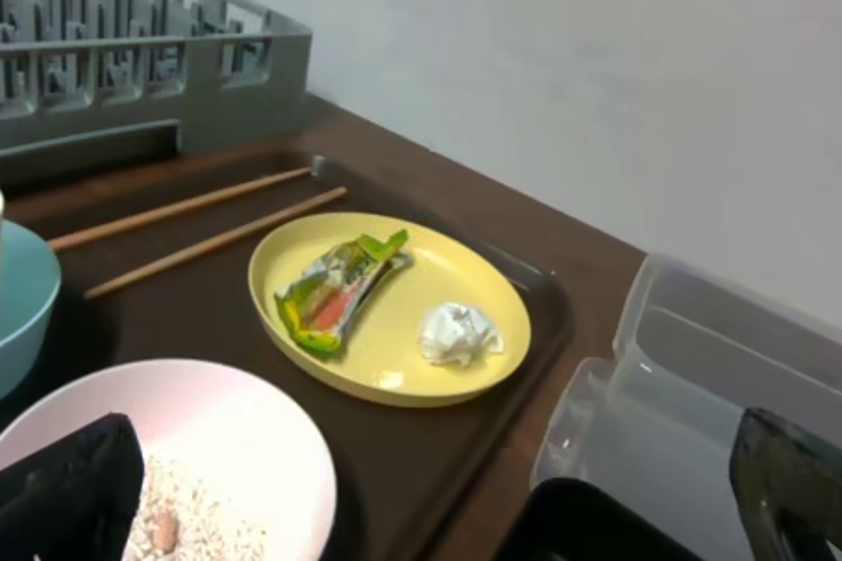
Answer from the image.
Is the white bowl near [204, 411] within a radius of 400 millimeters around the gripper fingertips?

Yes

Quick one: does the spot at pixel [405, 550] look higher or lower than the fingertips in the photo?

Lower

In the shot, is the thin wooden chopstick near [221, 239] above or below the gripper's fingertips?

Above

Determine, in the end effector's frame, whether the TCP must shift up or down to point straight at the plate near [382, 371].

down

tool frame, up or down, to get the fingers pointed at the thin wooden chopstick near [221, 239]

down

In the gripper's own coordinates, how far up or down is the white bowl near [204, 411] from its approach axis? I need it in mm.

down by 100

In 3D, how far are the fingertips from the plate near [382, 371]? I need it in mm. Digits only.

257

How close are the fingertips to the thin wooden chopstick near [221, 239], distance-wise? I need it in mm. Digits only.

346

